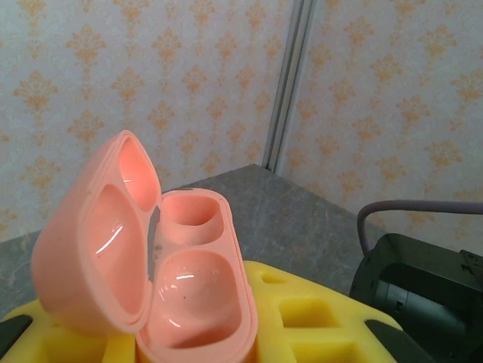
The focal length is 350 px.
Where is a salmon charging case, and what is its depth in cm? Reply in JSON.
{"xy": [131, 259], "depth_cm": 6.9}
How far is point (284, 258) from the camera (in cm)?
55.5
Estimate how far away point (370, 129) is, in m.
0.714
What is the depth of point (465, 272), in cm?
21.6
